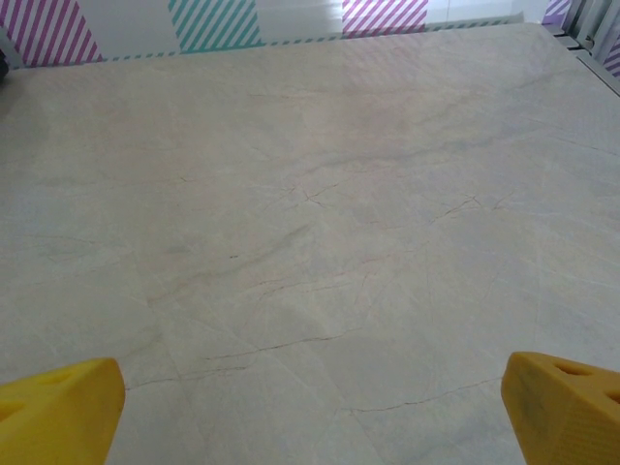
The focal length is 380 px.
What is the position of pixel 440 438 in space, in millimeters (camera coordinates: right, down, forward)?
(53, 80, 147)

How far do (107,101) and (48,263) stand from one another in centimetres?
18.0

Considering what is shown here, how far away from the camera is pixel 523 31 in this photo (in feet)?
1.199

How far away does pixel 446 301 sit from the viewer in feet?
0.607

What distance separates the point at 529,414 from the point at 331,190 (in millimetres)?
174

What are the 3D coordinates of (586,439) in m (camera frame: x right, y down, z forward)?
(0.050, 0.037, 0.067)

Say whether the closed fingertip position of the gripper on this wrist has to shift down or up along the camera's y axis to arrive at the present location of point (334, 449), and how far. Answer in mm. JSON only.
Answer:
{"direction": "down", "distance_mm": 49}

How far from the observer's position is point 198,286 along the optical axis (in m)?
0.201

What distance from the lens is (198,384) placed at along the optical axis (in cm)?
16.7

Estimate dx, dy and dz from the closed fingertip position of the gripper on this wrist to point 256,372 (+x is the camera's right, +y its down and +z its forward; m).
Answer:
(-0.023, 0.027, 0.076)

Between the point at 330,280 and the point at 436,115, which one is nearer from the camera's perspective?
the point at 330,280

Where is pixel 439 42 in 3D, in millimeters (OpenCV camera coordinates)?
(128, -184, 363)

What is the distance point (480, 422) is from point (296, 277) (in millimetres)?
104

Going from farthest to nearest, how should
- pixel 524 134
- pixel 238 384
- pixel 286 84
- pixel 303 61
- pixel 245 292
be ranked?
pixel 303 61 > pixel 286 84 > pixel 524 134 > pixel 245 292 > pixel 238 384

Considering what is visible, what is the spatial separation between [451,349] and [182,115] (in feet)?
0.859

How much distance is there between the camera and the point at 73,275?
210mm

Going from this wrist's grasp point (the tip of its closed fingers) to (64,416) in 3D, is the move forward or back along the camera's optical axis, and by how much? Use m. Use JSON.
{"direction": "back", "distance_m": 0.019}

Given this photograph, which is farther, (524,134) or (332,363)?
(524,134)

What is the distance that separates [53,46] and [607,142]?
20.15 inches

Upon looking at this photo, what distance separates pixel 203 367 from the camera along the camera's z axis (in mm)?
172

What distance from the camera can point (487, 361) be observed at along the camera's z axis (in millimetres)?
165

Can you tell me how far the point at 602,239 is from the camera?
0.663 ft

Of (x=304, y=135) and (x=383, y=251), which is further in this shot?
(x=304, y=135)

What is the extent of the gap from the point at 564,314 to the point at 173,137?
273 mm

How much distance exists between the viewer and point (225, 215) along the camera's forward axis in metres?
0.233

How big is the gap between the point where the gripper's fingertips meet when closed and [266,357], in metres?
0.085

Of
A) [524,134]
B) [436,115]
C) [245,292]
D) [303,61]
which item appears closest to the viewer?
[245,292]
